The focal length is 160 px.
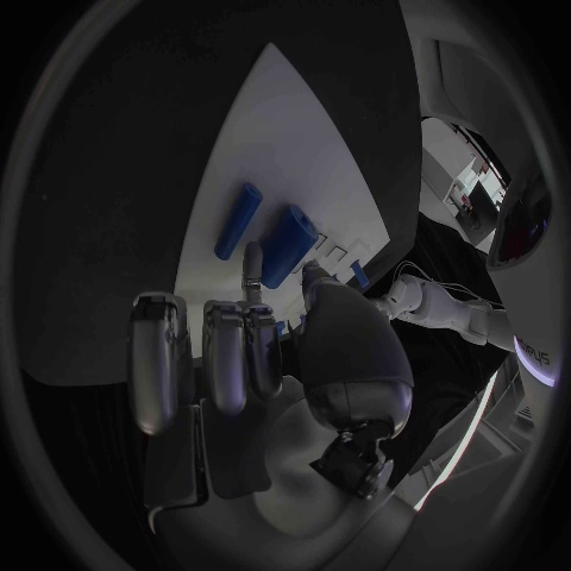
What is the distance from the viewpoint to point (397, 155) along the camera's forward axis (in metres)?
0.135

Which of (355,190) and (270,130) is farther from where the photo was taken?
(355,190)

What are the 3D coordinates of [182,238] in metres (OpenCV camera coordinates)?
(-0.075, -0.028, 0.105)

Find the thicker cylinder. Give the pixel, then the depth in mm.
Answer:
(289, 244), 119 mm

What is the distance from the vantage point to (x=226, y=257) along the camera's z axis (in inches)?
4.45

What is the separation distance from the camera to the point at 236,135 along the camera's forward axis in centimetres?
7.1

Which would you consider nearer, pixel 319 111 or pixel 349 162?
pixel 319 111

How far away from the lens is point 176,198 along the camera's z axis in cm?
8.3

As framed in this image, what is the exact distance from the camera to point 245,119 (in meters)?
0.067

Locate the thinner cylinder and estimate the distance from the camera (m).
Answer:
(238, 219), 0.096 m

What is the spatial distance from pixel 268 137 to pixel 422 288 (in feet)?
1.721

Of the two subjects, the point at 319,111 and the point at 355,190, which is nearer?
the point at 319,111

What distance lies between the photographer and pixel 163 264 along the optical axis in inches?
4.41

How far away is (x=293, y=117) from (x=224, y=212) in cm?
6.7

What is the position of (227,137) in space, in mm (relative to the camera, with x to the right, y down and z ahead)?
(-29, -64, 70)

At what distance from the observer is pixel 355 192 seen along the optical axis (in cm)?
14.8

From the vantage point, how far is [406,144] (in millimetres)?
127

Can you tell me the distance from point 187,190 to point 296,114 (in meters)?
0.077

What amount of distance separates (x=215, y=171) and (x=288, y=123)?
0.161ft
